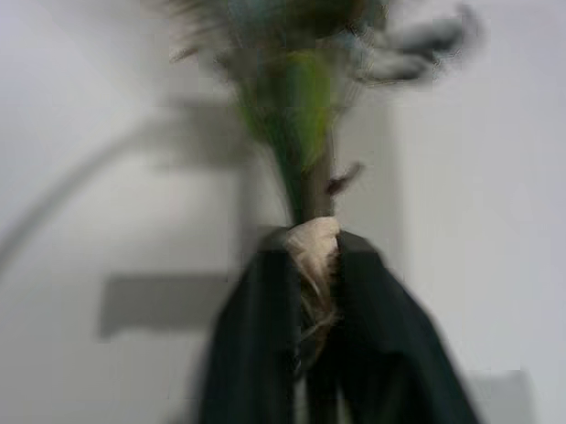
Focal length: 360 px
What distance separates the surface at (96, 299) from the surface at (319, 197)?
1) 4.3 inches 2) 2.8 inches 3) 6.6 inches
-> 2)
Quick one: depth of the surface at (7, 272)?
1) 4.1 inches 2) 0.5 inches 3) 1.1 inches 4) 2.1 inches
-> 1)
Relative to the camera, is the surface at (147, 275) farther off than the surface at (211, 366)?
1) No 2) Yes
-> 2)
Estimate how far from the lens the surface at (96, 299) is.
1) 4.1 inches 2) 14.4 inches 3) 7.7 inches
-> 1)
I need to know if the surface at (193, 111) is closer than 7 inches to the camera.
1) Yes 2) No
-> 1)
